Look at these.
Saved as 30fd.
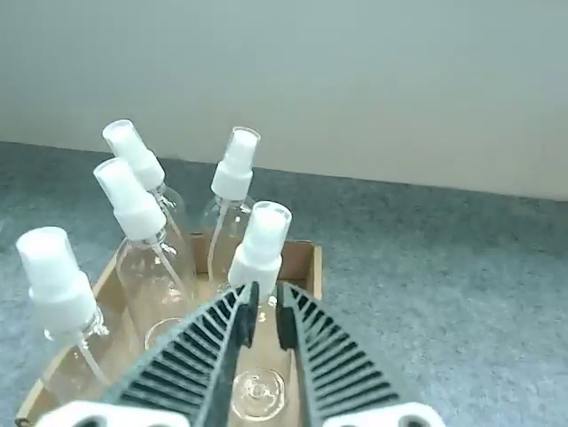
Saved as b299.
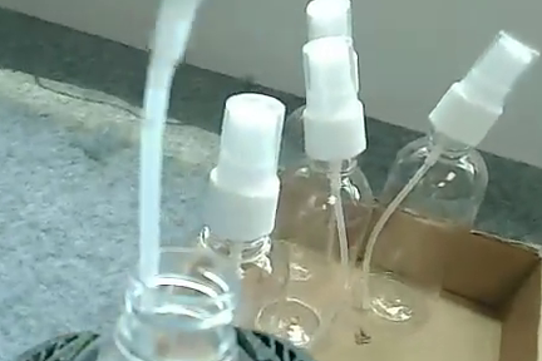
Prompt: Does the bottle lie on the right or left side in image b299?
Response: right

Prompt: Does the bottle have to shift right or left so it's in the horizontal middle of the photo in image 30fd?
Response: right

